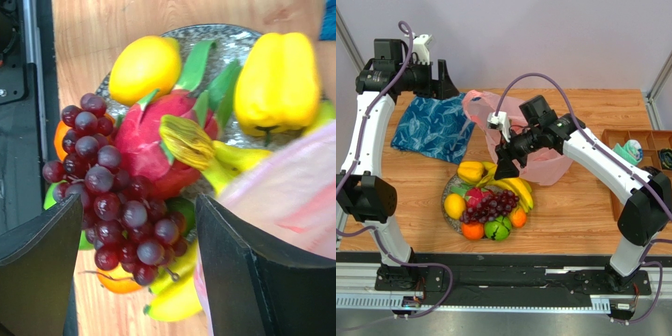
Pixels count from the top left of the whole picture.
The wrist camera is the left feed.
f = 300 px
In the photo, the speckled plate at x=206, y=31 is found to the right of the gripper.
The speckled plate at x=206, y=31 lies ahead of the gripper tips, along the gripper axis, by twenty-four centimetres.
